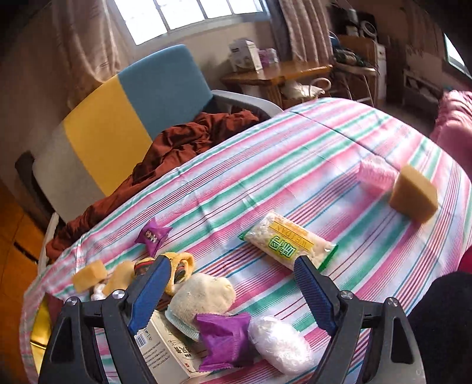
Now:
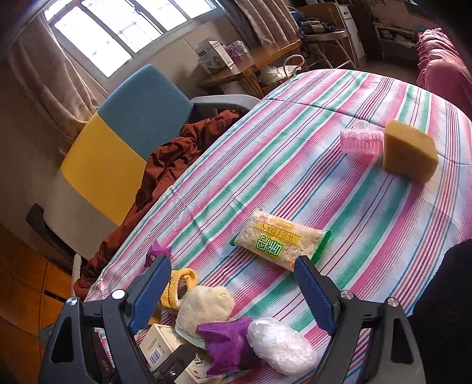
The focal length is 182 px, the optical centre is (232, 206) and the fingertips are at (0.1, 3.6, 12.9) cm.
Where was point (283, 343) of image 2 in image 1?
[289, 341]
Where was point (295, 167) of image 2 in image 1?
[311, 181]
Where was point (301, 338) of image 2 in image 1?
[304, 338]
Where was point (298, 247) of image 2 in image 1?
[310, 253]
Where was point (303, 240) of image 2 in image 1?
[315, 248]
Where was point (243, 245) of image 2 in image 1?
[253, 241]
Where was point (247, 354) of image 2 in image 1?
[245, 351]
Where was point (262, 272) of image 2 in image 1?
[267, 271]
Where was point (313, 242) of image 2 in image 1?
[324, 252]
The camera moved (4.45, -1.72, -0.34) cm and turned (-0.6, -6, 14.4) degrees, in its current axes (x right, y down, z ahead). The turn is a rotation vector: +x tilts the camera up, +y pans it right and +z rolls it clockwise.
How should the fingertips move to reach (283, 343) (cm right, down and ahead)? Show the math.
In image 1: (289, 341)
Lens distortion: too large to triangulate
Depth by eye: about 11.3 cm
Right of the camera: about 4.2 cm
Down from the camera: about 11.2 cm
Offset = (right, down, depth) - fingertips = (4.2, 11.2, 11.3) - (0.1, 3.6, 12.9) = (4.1, 7.6, -1.6) cm
Would closing now pinch that exact spot? no
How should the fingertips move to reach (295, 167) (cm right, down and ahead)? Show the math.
In image 1: (311, 181)
Lens distortion: too large to triangulate
Depth by eye: about 25.2 cm
Right of the camera: about 9.3 cm
Down from the camera: about -5.6 cm
Offset = (right, down, depth) - fingertips = (9.3, -5.6, 25.2) - (0.1, 3.6, 12.9) = (9.2, -9.2, 12.3) cm
Would closing now pinch that exact spot? no
